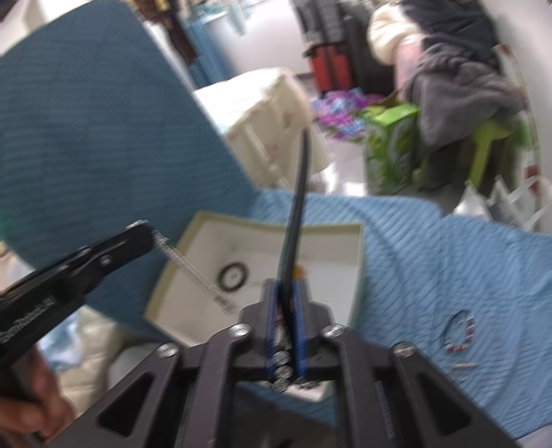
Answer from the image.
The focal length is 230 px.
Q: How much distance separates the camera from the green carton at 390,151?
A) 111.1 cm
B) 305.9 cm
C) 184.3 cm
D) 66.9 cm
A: D
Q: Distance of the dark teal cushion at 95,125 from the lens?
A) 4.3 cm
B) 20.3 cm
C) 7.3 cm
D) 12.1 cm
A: B
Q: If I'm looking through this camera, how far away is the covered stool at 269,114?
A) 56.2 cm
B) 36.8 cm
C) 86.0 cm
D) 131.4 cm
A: A
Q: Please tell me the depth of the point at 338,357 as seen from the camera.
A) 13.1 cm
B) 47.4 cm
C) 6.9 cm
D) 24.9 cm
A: C
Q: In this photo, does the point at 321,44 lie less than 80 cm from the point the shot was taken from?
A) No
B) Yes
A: A
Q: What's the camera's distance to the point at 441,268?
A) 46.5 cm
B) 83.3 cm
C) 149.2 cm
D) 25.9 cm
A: D
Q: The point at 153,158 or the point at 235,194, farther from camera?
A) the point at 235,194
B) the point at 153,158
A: A
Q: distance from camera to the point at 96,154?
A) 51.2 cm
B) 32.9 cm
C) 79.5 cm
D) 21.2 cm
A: D
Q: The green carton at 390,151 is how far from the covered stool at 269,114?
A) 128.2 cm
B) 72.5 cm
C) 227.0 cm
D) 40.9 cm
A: D
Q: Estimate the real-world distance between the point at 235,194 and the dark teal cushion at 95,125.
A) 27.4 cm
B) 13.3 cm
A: A
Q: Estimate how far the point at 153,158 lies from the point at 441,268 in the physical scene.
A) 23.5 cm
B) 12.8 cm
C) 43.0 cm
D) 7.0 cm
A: C
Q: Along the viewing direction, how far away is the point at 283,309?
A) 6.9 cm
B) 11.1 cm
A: B
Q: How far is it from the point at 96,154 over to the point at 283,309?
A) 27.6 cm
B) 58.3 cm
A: A
